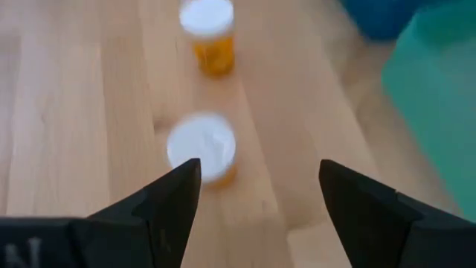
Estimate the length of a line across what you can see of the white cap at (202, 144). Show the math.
Physical span: about 4.7 cm
Endpoints: (171, 129), (234, 160)
Span in pixels = sqrt((234 - 171)^2 + (160 - 129)^2) = 70 px
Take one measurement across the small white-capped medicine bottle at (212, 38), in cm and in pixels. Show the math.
Physical span: about 3.6 cm
Endpoints: (190, 38), (233, 38)
Span in pixels = 233 - 190 = 43 px
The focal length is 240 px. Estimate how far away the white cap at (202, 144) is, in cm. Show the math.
Distance = focal length * physical span / span in pixels = 240 * 4.7 / 70 = 16.1 cm
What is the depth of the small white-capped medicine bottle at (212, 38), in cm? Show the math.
Distance = focal length * physical span / span in pixels = 240 * 3.6 / 43 = 20.1 cm
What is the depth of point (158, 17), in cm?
28.2
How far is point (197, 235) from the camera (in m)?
0.20
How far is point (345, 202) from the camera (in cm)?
8.6
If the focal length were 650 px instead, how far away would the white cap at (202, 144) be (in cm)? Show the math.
Distance = focal length * physical span / span in pixels = 650 * 4.7 / 70 = 43.6 cm
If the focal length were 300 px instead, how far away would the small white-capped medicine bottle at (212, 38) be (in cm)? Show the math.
Distance = focal length * physical span / span in pixels = 300 * 3.6 / 43 = 25.1 cm
